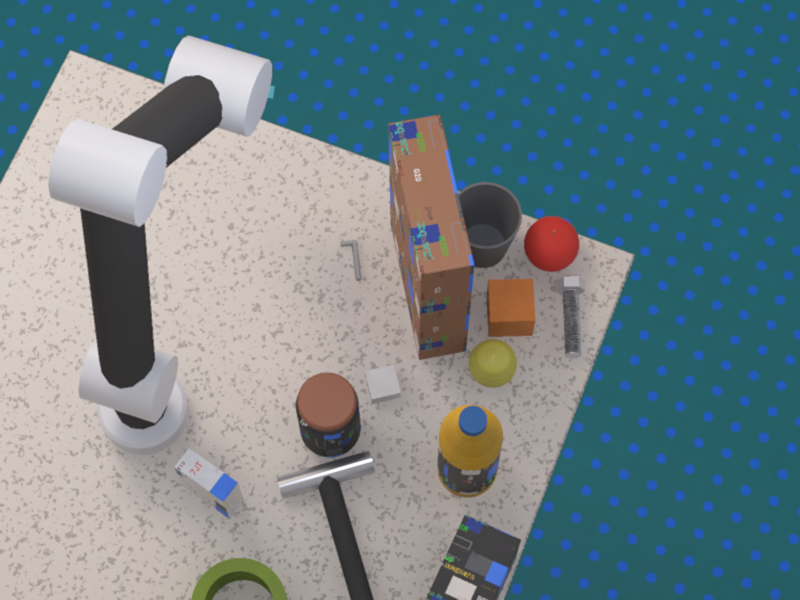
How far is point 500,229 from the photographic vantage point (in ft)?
7.148

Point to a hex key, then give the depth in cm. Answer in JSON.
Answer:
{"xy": [355, 256], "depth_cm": 217.1}

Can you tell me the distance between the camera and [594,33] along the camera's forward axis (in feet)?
10.992

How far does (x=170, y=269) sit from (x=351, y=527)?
0.391 m

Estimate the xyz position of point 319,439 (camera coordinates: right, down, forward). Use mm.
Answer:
(-90, 156, 2017)

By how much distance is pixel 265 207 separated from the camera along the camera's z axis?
7.220 ft

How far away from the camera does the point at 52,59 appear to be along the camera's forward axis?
10.939ft

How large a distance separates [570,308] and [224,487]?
462 millimetres

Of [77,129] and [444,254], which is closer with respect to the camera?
[77,129]

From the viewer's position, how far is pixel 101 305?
1818 mm

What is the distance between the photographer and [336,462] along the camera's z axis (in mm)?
2061

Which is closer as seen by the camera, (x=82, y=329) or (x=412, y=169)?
(x=412, y=169)

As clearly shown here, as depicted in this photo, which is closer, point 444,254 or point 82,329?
point 444,254

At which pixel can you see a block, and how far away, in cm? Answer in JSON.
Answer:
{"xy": [382, 384], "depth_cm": 210.0}

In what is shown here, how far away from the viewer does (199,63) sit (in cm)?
174.5

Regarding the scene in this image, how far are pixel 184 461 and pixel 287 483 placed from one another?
0.125m

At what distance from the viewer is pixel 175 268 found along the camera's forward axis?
217.3cm

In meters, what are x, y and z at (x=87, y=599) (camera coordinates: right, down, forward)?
(-0.352, 0.337, 2.031)

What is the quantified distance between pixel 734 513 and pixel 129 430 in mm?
1315
